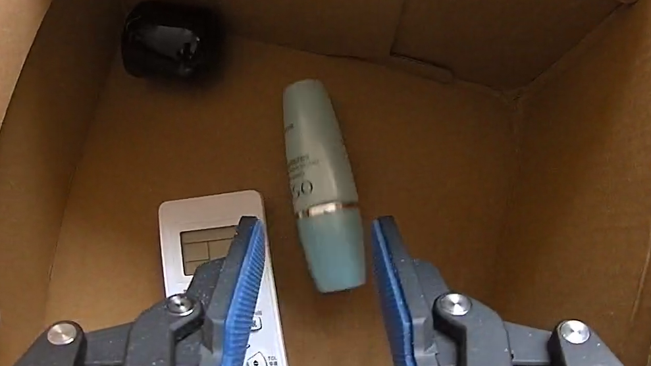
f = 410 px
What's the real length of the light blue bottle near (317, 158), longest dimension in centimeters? about 8.6 centimeters
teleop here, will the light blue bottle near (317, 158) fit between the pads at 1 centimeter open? no
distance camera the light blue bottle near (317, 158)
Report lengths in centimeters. about 15.7 centimeters
